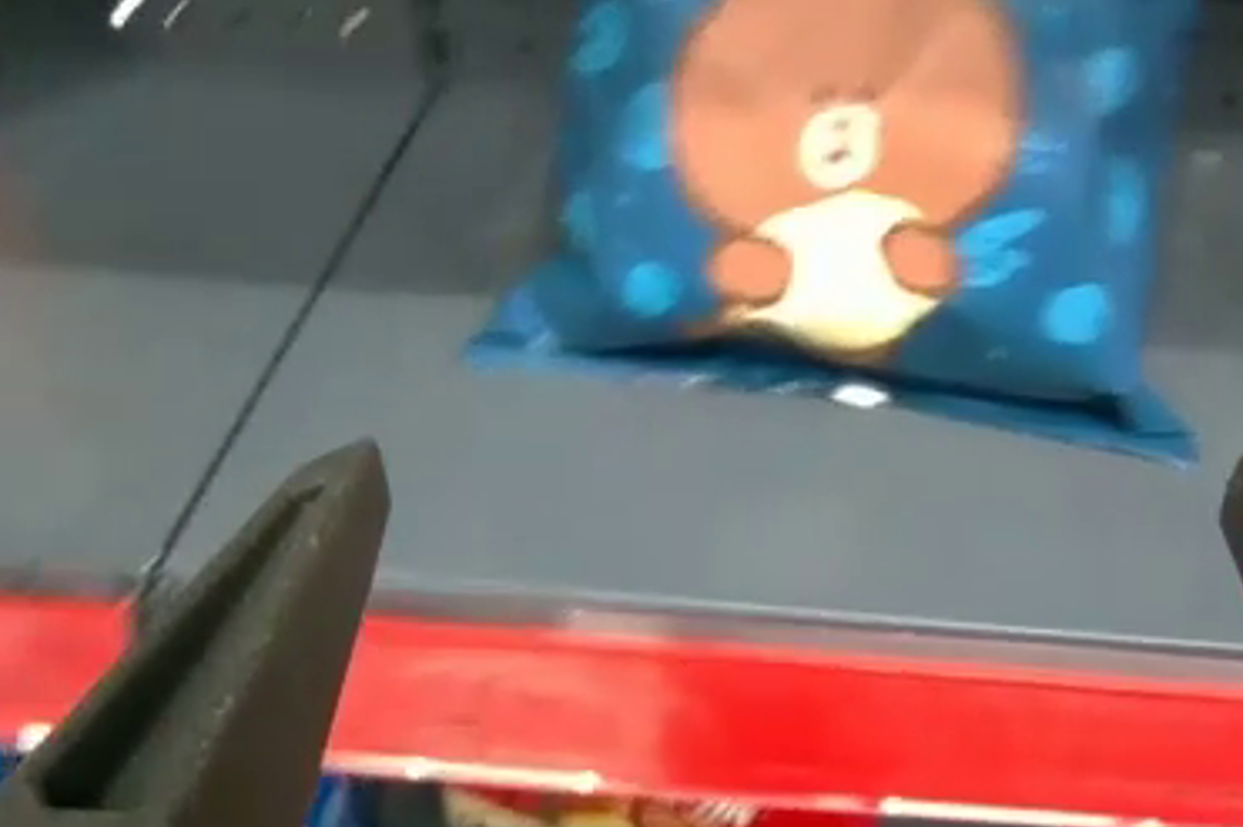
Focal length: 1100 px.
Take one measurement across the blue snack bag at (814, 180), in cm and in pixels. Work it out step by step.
Real size ≈ 16.1 cm
Opposite edges: (560, 177), (1159, 185)
Size in pixels = sqrt((1159 - 560)^2 + (185 - 177)^2) = 599 px
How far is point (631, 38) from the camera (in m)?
0.28
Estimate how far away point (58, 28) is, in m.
0.47
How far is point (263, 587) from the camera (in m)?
0.10
